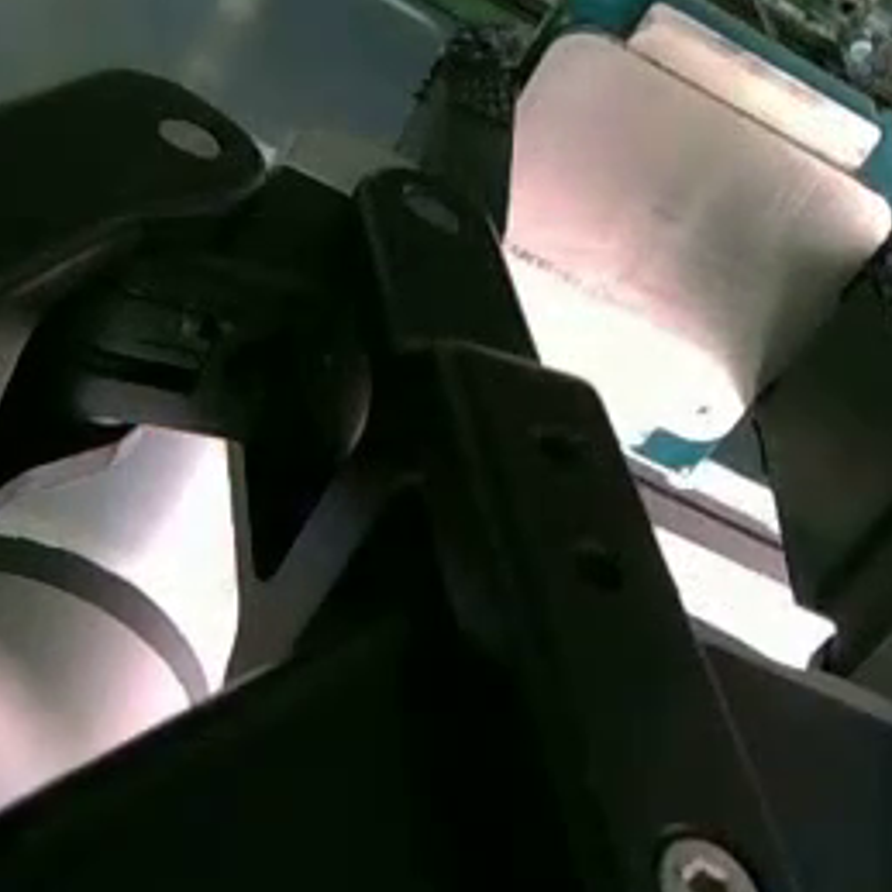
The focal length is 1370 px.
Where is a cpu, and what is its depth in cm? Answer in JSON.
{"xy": [680, 208], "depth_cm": 14.4}
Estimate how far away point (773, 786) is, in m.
0.078
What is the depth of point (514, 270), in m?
0.148
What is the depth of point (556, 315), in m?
0.151
